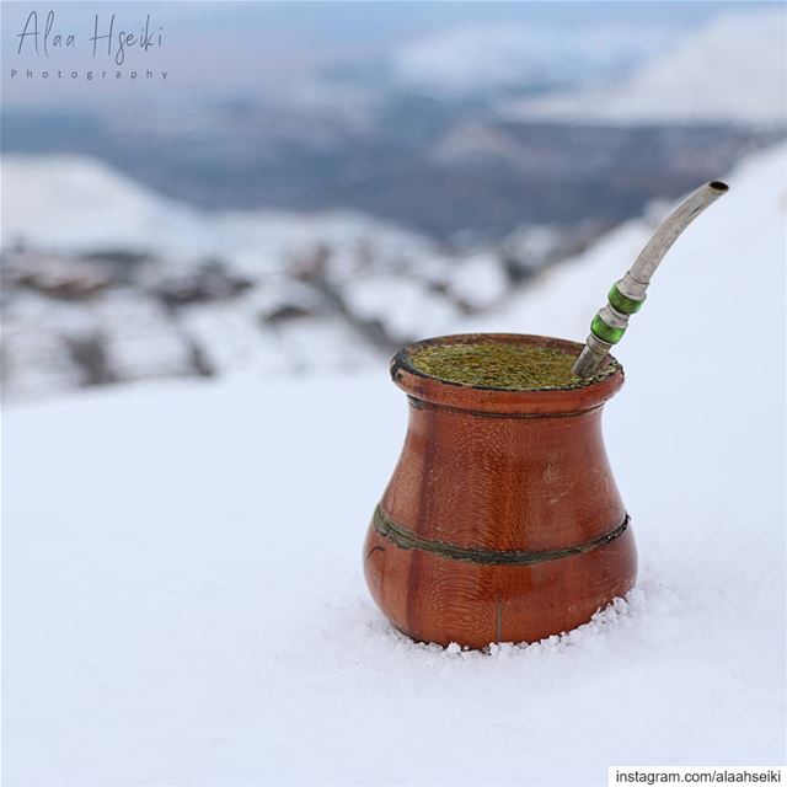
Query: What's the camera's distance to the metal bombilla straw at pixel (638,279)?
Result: About 44.5 centimetres.
